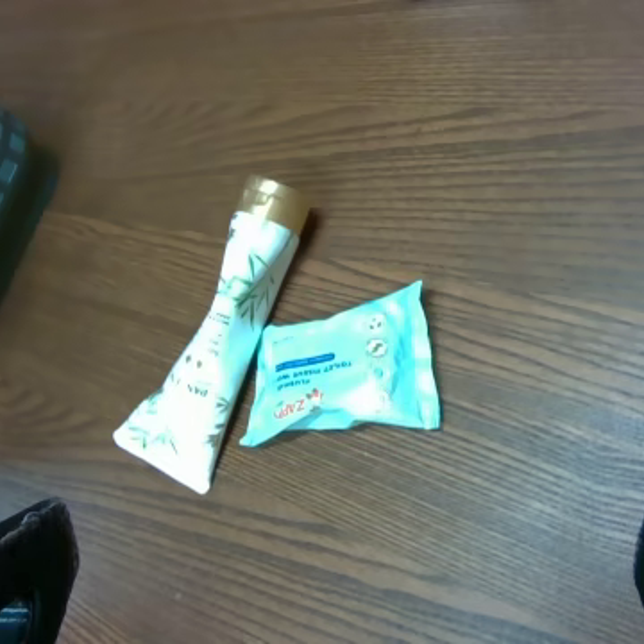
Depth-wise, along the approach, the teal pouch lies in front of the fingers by 23.0cm.
